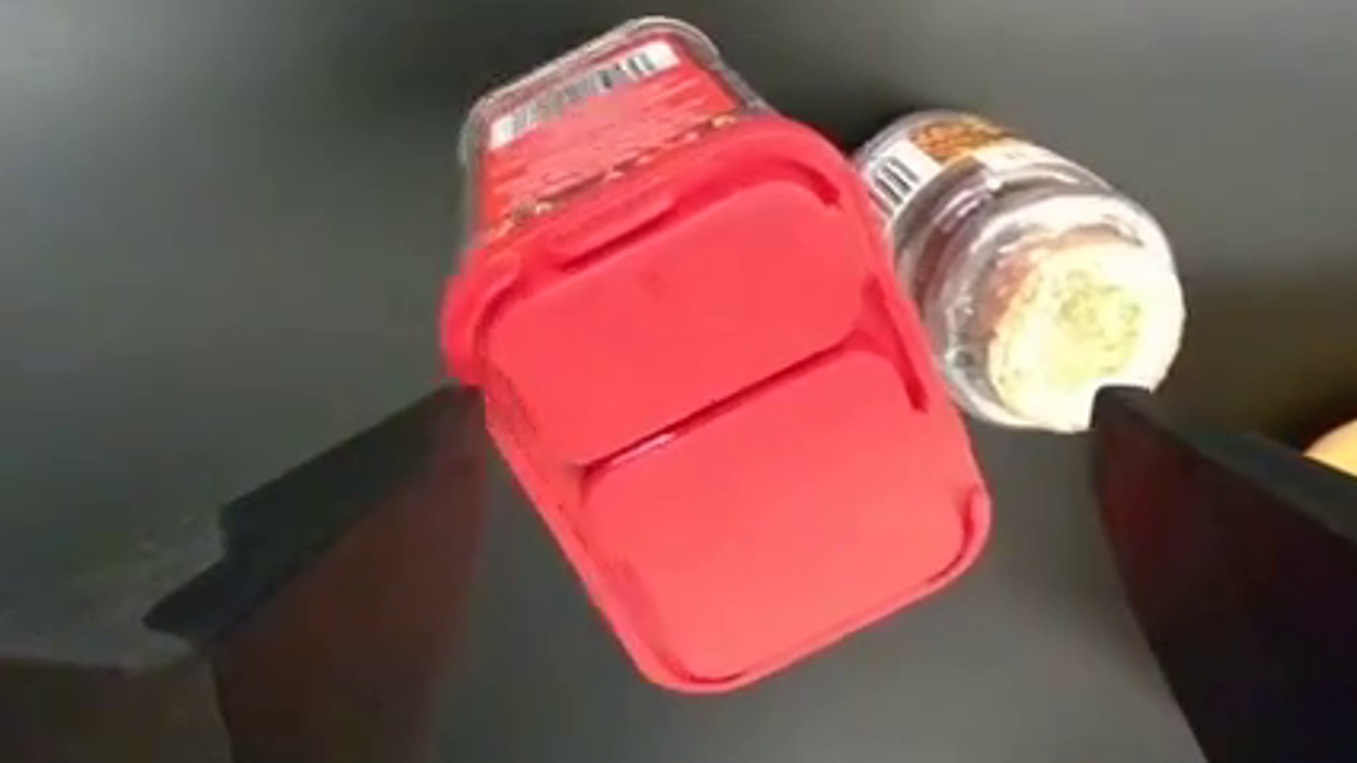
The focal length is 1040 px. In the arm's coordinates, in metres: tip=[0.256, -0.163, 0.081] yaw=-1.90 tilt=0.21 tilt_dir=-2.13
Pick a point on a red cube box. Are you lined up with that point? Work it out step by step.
Red cube box: pixel (707, 413)
Spot straight below the gripper: (785, 410)
Gap right in the picture ≈ -0.008 m
Gap up in the picture ≈ -0.001 m
Picture right, in the arm's axes = (cos(yaw), sin(yaw)) = (cos(-1.90), sin(-1.90)) = (-0.323, -0.946)
Picture up, in the arm's axes = (-sin(yaw), cos(yaw)) = (0.946, -0.323)
Move = gap right × picture right + gap up × picture up = -0.008 × (-0.323, -0.946) + (-0.001) × (0.946, -0.323) = (0.002, 0.008) m
Target = tip + move = (0.256, -0.163) + (0.002, 0.008) = (0.258, -0.155) m
Distance to move = √(0.002² + 0.008²) = 0.008 m
Lined up (within 0.02 m)? 0.008 < 0.02, so yes
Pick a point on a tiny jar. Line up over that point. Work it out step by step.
Tiny jar: pixel (1026, 269)
Spot straight below the gripper: (785, 410)
Gap right in the picture ≈ 0.042 m
Gap up in the picture ≈ 0.001 m
Picture right, in the arm's axes = (cos(yaw), sin(yaw)) = (cos(-1.90), sin(-1.90)) = (-0.323, -0.946)
Picture up, in the arm's axes = (-sin(yaw), cos(yaw)) = (0.946, -0.323)
Move = gap right × picture right + gap up × picture up = 0.042 × (-0.323, -0.946) + 0.001 × (0.946, -0.323) = (-0.013, -0.040) m
Target = tip + move = (0.256, -0.163) + (-0.013, -0.040) = (0.243, -0.203) m
Distance to move = √((-0.013)² + (-0.040)²) = 0.042 m
Lined up before moving (within 0.02 m)? 0.042 ≥ 0.02, so no
